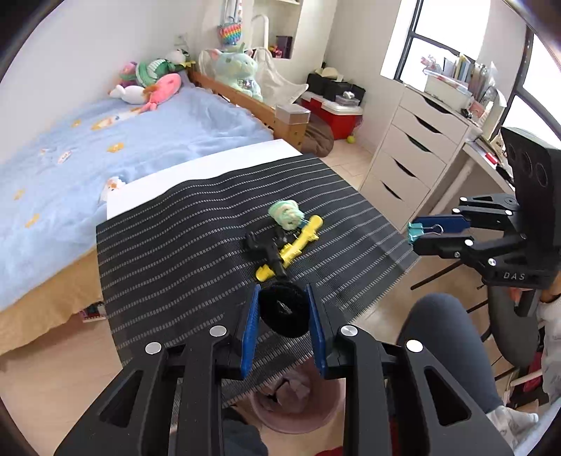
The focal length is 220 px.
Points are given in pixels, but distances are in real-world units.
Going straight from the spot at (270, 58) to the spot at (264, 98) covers 0.330 metres.
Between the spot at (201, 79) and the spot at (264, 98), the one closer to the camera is the spot at (201, 79).
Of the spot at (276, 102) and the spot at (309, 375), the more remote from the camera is the spot at (276, 102).
